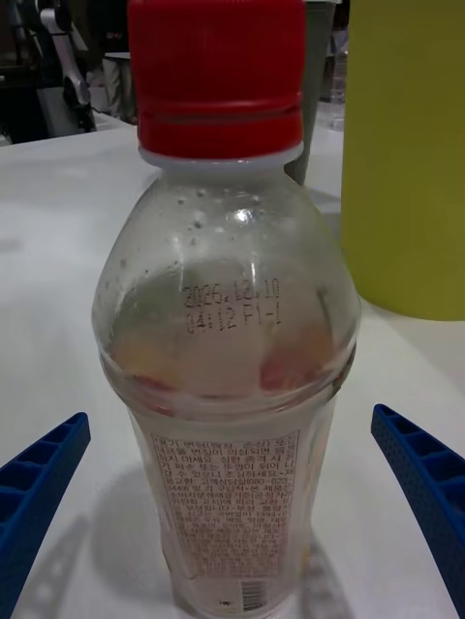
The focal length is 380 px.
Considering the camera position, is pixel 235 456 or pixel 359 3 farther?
pixel 359 3

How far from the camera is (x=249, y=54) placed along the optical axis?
0.06 metres

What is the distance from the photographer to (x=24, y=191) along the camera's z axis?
0.61 m

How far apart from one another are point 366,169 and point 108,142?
0.75m

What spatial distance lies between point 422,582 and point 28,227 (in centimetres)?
53.3

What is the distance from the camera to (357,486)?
0.681ft

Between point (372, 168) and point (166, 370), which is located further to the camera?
point (372, 168)

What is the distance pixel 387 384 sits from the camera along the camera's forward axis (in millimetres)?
266

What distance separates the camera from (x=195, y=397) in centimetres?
7.9

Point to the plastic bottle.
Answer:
(228, 348)

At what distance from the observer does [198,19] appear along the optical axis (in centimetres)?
5.9

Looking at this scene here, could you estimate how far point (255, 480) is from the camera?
9.7 cm

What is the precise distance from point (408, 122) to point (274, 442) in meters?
0.25

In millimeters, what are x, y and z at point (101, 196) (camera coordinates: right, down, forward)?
(-197, -179, 586)

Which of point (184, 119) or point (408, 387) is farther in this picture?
point (408, 387)

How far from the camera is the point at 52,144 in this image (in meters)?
0.87

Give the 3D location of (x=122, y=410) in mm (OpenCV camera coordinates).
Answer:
(-70, 65, 253)

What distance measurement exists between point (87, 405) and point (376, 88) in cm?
29.0
